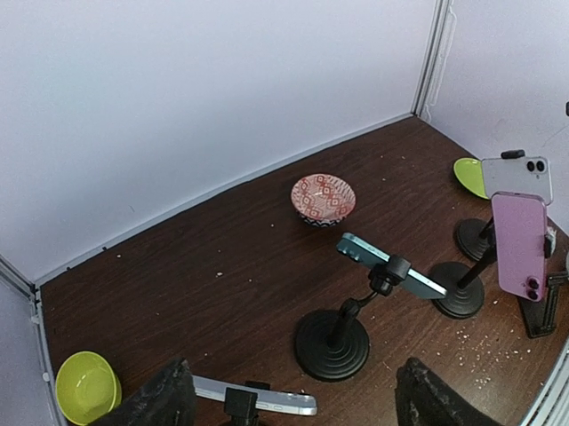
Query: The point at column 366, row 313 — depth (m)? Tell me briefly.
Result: Maybe 0.454 metres.
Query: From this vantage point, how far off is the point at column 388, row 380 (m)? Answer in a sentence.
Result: Its depth is about 0.383 metres.
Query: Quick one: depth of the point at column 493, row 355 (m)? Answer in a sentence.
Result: It's about 0.391 metres away.
